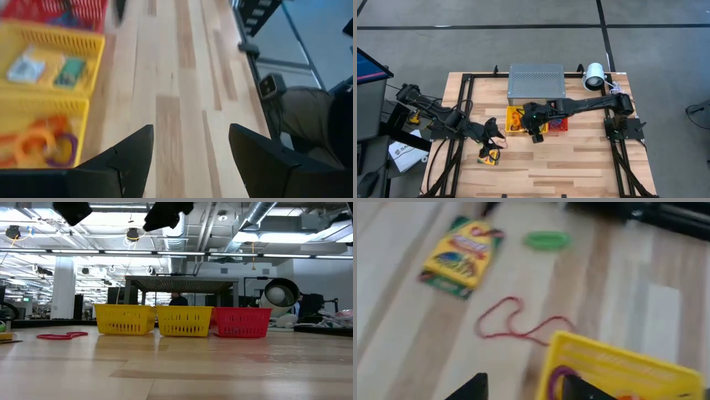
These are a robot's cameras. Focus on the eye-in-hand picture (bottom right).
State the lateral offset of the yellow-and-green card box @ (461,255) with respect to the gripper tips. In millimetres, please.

60 millimetres to the left

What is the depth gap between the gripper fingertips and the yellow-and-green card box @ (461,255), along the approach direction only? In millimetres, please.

approx. 275 millimetres

